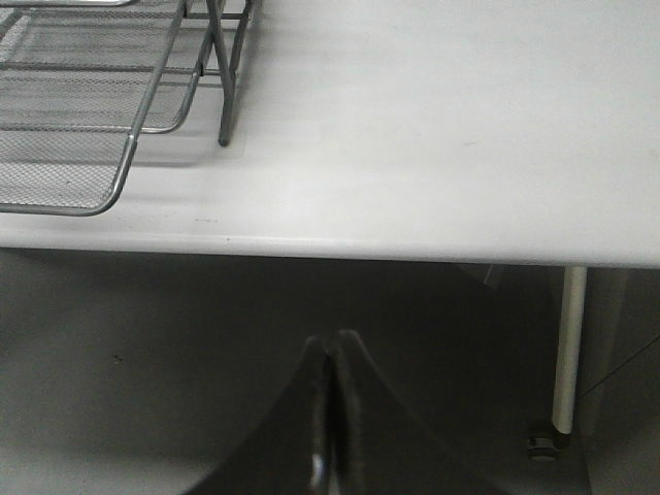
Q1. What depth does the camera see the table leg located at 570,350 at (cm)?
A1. 92.4 cm

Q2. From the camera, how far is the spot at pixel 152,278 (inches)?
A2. 47.5 in

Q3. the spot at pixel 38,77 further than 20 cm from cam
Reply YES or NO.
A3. YES

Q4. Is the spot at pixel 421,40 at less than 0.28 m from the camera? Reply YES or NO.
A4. NO

